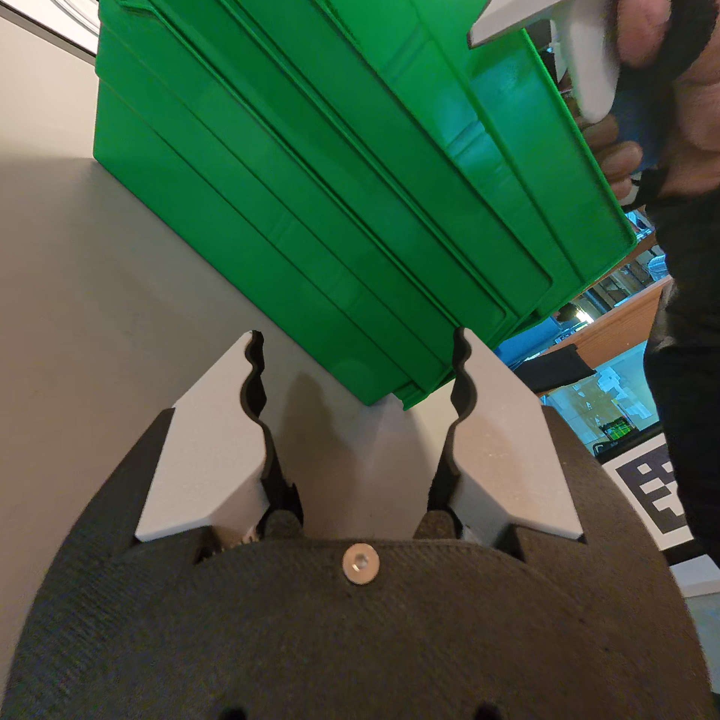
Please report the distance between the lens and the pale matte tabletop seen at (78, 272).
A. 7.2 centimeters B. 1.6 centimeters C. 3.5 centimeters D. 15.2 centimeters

D. 15.2 centimeters

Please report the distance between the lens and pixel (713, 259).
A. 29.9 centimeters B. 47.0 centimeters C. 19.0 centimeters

C. 19.0 centimeters

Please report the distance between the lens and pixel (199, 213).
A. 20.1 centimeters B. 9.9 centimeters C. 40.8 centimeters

A. 20.1 centimeters

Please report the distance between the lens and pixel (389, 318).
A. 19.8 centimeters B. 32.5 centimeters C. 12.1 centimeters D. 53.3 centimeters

A. 19.8 centimeters

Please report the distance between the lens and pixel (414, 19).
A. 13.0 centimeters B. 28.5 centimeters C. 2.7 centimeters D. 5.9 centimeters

A. 13.0 centimeters

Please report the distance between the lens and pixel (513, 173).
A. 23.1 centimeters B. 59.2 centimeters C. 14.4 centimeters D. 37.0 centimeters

C. 14.4 centimeters

